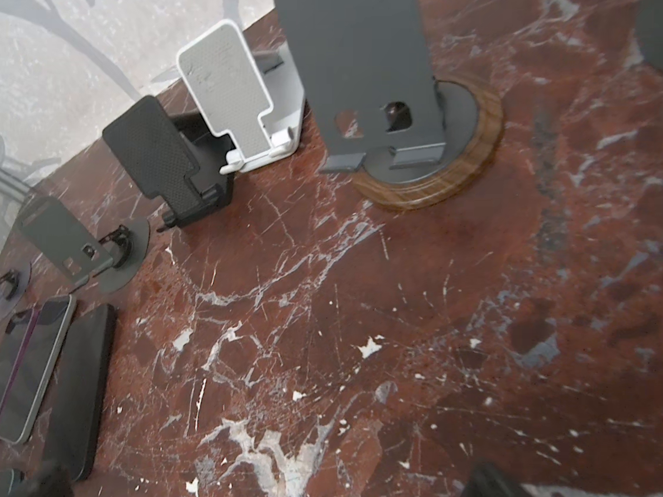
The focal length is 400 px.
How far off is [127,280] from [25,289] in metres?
0.26

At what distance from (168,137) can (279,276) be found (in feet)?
0.47

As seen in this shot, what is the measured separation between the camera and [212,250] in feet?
1.07

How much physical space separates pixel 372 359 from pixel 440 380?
0.119ft

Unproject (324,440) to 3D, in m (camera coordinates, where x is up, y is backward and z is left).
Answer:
(-0.095, -0.212, 0.006)

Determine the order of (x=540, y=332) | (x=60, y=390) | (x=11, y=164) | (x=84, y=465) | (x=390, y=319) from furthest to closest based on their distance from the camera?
(x=11, y=164), (x=60, y=390), (x=84, y=465), (x=390, y=319), (x=540, y=332)

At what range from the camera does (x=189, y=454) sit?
24.8 cm

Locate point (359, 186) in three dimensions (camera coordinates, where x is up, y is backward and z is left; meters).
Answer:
(0.038, -0.269, -0.015)

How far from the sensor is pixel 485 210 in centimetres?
22.8

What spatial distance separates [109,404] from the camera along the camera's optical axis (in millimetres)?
307

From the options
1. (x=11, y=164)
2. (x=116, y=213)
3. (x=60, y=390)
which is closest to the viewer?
(x=60, y=390)

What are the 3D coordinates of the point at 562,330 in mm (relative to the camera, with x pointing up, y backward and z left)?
(-32, -187, -94)

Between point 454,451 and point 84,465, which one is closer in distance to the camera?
point 454,451

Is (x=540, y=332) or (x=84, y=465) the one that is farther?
(x=84, y=465)

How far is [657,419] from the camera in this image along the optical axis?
162 mm

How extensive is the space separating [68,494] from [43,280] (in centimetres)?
52.2

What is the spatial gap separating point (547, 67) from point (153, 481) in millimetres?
341

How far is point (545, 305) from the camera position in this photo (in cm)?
19.4

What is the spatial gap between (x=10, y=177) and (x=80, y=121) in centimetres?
25.3

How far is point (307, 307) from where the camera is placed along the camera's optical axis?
254 mm

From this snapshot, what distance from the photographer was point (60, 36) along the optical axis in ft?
1.67

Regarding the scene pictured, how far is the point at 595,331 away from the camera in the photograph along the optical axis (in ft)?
0.60
